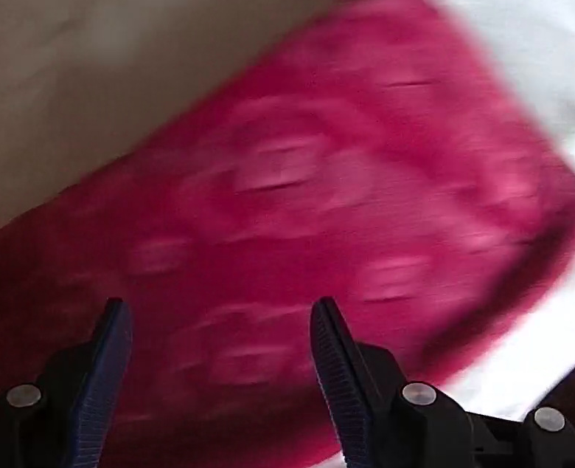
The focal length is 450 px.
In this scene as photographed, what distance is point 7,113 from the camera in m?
0.274

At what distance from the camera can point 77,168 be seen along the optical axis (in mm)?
258

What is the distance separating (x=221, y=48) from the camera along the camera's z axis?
26.5cm

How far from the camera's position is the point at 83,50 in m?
0.286

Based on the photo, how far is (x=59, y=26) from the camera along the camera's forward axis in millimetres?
296

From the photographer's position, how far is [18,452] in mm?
57

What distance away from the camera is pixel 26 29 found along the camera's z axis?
29.8 cm

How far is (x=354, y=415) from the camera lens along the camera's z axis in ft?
0.264

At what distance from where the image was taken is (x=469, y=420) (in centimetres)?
7.1

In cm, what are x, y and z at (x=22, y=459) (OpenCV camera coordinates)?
(-4.0, 3.7, 5.7)
